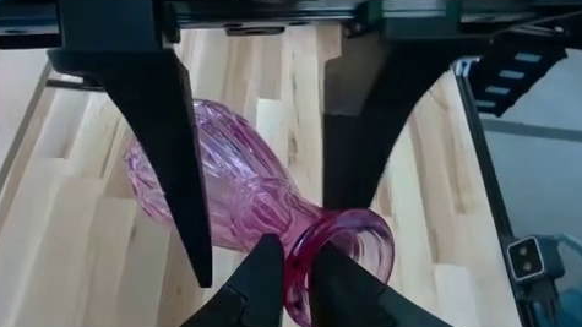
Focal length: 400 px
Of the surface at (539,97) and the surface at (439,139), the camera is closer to the surface at (439,139).
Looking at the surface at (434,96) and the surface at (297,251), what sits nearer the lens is the surface at (297,251).
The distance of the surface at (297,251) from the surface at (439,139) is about 54.2 cm.
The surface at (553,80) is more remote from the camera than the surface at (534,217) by 53.5 cm.
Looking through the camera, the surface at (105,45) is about 8.8 cm away.
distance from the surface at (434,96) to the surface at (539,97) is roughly 185.3 cm
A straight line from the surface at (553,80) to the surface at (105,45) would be 262.8 cm long.
